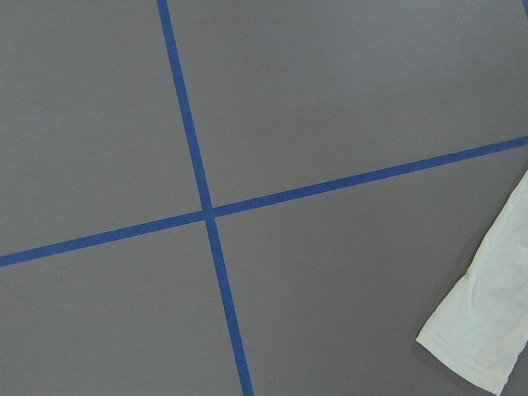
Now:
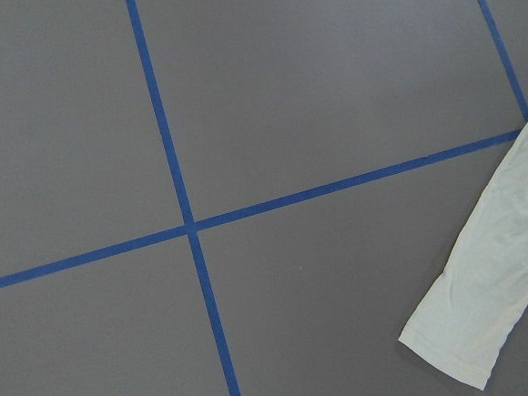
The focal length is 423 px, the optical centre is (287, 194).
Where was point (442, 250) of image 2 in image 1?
[466, 251]
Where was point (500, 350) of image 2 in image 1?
[518, 355]
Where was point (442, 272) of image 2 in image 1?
[465, 273]
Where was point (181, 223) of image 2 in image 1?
[199, 208]
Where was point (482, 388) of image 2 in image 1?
[497, 393]
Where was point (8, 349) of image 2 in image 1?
[17, 327]
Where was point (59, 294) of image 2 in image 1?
[71, 274]
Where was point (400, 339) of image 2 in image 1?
[417, 339]
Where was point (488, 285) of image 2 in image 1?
[511, 289]
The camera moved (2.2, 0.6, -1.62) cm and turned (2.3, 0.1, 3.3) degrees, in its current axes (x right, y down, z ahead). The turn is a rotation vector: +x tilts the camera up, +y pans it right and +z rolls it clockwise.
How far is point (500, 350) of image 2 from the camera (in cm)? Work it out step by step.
In image 1: (518, 355)
Lens distortion: small
Corrected for the turn = (518, 355) rotated by (-2.3, -0.1, -3.3) degrees = (530, 361)
Parallax in x = 530 - 500 = 30 px
Pixels from centre = 530 - 287 = 243 px
Depth = (focal length · move right - pixels from centre · move ahead) / parallax = (423 · 2.2 - 243 · (-1.62)) / 30 = (930.6 - (-393.66)) / 30 = 1324.26 / 30 = 44.1 cm
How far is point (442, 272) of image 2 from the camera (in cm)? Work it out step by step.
In image 1: (465, 273)
Lens distortion: small
Corrected for the turn = (465, 273) rotated by (-2.3, -0.1, -3.3) degrees = (470, 280)
Parallax in x = 470 - 442 = 28 px
Pixels from centre = 470 - 287 = 183 px
Depth = (focal length · move right - pixels from centre · move ahead) / parallax = (423 · 2.2 - 183 · (-1.62)) / 28 = (930.6 - (-296.46)) / 28 = 1227.06 / 28 = 43.8 cm
